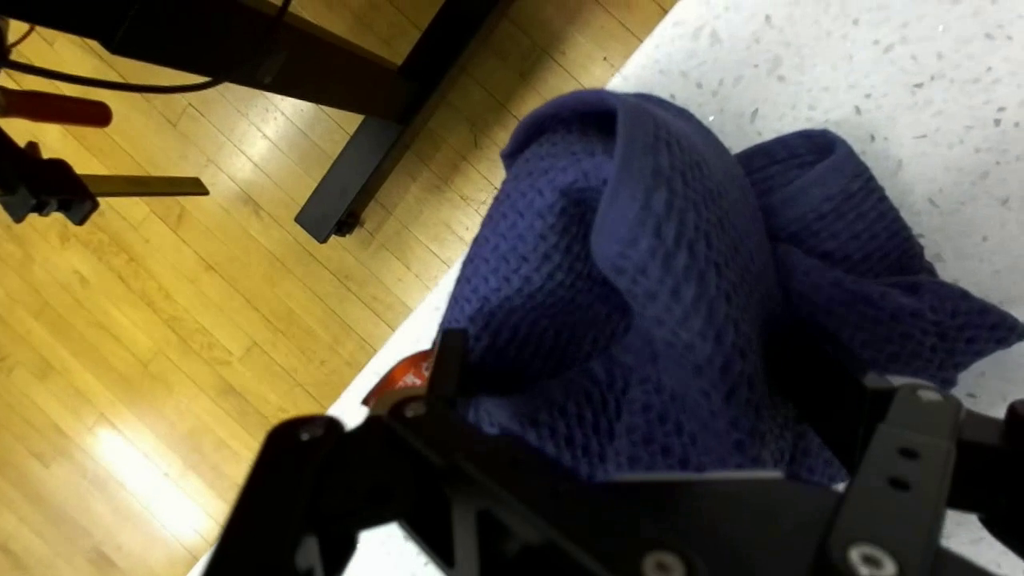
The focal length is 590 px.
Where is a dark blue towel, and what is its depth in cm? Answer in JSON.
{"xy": [659, 242], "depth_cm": 13.0}
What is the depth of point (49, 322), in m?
1.36
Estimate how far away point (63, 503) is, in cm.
145.3
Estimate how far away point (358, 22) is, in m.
1.06
